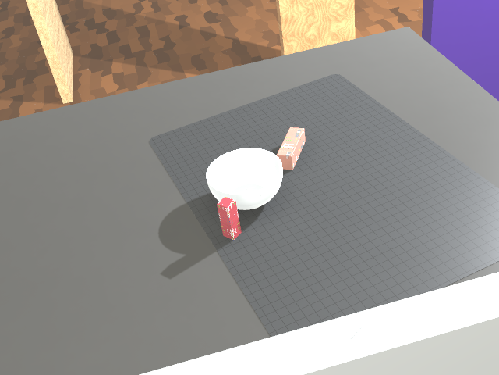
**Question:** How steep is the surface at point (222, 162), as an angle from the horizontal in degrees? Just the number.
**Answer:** 83

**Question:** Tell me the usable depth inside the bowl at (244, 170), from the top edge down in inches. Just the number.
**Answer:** 2

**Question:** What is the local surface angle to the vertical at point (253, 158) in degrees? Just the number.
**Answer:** 13

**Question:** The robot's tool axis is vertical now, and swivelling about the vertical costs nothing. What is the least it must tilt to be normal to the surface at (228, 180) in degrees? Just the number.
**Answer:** 50

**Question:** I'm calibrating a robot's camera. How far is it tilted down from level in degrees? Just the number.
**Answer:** 38

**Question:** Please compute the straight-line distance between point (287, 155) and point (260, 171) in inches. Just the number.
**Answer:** 2

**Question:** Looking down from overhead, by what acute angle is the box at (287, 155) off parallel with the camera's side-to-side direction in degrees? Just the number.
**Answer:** 71

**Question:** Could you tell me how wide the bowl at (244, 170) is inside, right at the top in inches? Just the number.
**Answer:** 5

